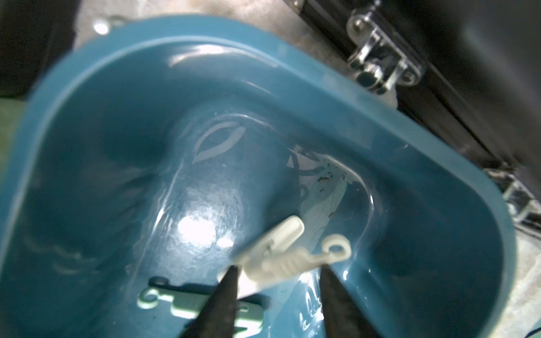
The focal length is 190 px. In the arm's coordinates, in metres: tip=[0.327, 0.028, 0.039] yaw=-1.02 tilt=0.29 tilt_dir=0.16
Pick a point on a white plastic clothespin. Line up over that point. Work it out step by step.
White plastic clothespin: pixel (278, 248)
Spot straight below the gripper: (272, 244)
Error right in the picture ≈ 0.004 m
Error up in the picture ≈ -0.003 m
Picture right, in the arm's axes = (cos(yaw), sin(yaw)) = (cos(-1.02), sin(-1.02)) = (0.523, -0.852)
Picture up, in the arm's axes = (-sin(yaw), cos(yaw)) = (0.852, 0.523)
Move = error right * picture right + error up * picture up = 0.004 * (0.523, -0.852) + (-0.003) * (0.852, 0.523) = (0.000, -0.005) m
New position = tip + move = (0.327, 0.028) + (0.000, -0.005) = (0.327, 0.023) m
Distance to move = sqrt(0.000^2 + (-0.005)^2) = 0.005 m
Lined up before moving (within 0.02 m)? 0.005 < 0.02, so yes
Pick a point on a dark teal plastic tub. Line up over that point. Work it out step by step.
Dark teal plastic tub: pixel (88, 64)
Spot straight below the gripper: (272, 244)
Error right in the picture ≈ -0.051 m
Error up in the picture ≈ 0.082 m
Picture right, in the arm's axes = (cos(yaw), sin(yaw)) = (cos(-1.02), sin(-1.02)) = (0.523, -0.852)
Picture up, in the arm's axes = (-sin(yaw), cos(yaw)) = (0.852, 0.523)
Move = error right * picture right + error up * picture up = -0.051 * (0.523, -0.852) + 0.082 * (0.852, 0.523) = (0.043, 0.086) m
New position = tip + move = (0.327, 0.028) + (0.043, 0.086) = (0.370, 0.114) m
Distance to move = sqrt(0.043^2 + 0.086^2) = 0.096 m
Lined up before moving (within 0.02 m)? 0.096 >= 0.02, so no
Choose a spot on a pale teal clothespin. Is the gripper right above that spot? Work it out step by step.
Pale teal clothespin: pixel (181, 301)
Spot straight below the gripper: (272, 244)
Error right in the picture ≈ -0.058 m
Error up in the picture ≈ -0.034 m
Picture right, in the arm's axes = (cos(yaw), sin(yaw)) = (cos(-1.02), sin(-1.02)) = (0.523, -0.852)
Picture up, in the arm's axes = (-sin(yaw), cos(yaw)) = (0.852, 0.523)
Move = error right * picture right + error up * picture up = -0.058 * (0.523, -0.852) + (-0.034) * (0.852, 0.523) = (-0.059, 0.032) m
New position = tip + move = (0.327, 0.028) + (-0.059, 0.032) = (0.268, 0.060) m
Distance to move = sqrt((-0.059)^2 + 0.032^2) = 0.067 m
Lined up (within 0.02 m)? 0.067 >= 0.02, so no
